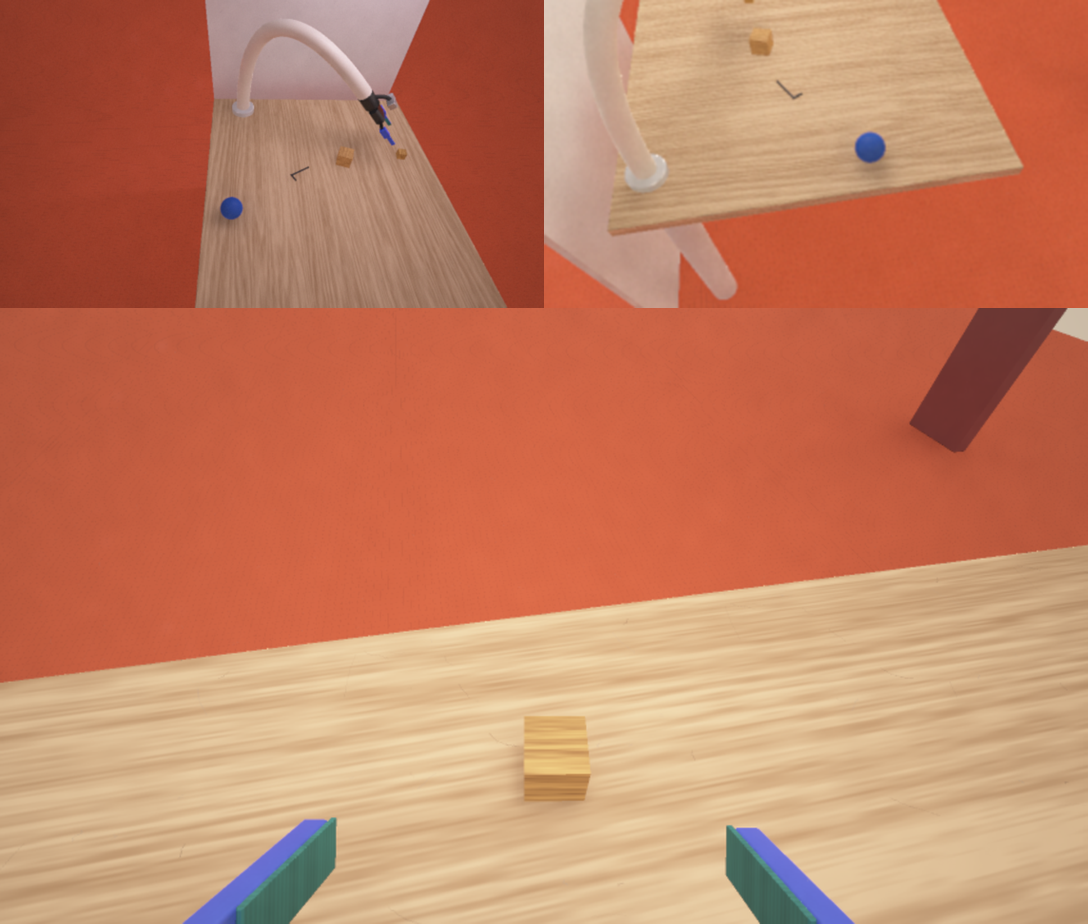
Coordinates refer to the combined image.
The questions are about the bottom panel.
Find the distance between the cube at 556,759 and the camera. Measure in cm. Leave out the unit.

20.6

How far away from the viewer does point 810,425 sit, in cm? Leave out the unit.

232.7

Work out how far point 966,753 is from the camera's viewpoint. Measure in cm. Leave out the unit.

24.6

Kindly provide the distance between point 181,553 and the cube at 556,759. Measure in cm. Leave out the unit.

177.2

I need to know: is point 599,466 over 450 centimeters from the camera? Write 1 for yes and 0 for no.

0

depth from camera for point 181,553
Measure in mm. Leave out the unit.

1524

